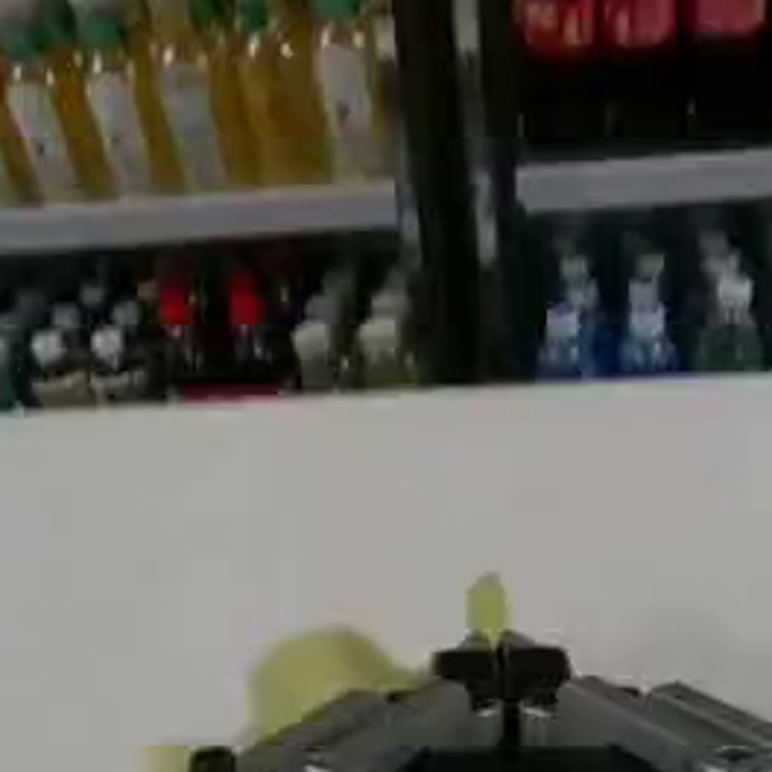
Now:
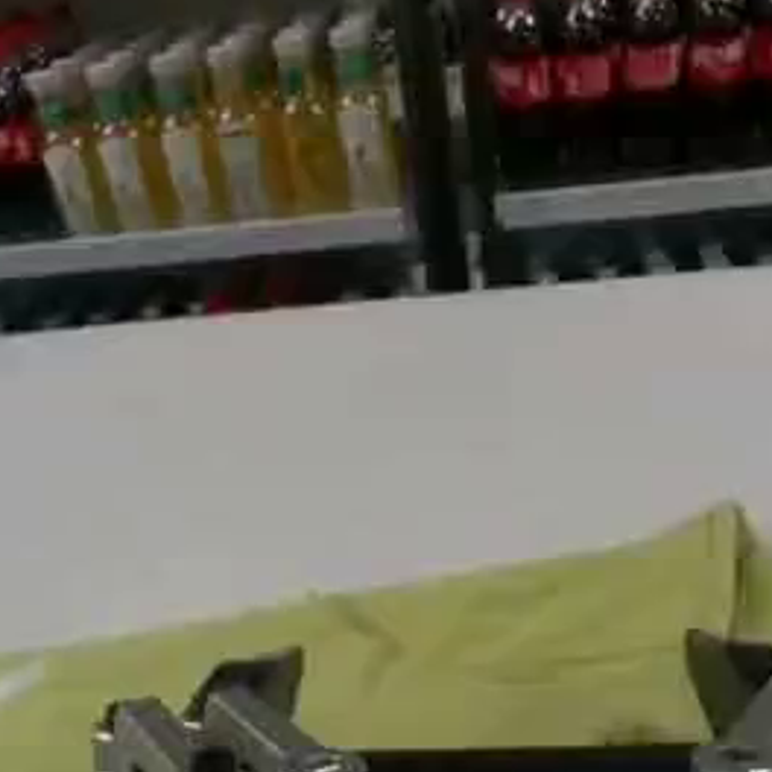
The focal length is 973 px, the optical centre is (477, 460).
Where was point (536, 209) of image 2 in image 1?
[569, 188]
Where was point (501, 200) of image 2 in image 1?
[524, 176]
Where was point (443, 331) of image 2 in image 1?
[442, 477]
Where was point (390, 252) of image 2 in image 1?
[381, 238]
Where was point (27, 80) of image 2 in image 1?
out of view
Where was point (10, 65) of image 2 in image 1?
out of view
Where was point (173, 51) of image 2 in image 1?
out of view
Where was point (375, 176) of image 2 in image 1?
[362, 140]
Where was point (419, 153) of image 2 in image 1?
[419, 114]
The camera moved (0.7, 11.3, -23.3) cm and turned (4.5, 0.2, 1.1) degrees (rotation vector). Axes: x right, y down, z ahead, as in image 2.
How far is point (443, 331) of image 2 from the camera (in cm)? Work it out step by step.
In image 1: (442, 477)
Lens distortion: small
Corrected for the turn = (442, 477) rotated by (-4.5, -0.2, -1.1) degrees = (440, 554)
Parallax in y = 554 - 331 = 223 px
Pixels from centre = 554 - 460 = 94 px
Depth = (focal length * move down - pixels from centre * move ahead) / parallax = (973 * 11.3 - 94 * (-23.3)) / 223 = (10994.9 - (-2190.2)) / 223 = 13185.1 / 223 = 59.1 cm
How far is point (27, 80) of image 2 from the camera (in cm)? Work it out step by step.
In image 1: out of view, so can't triangulate
Estimated depth ≈ 109.8 cm
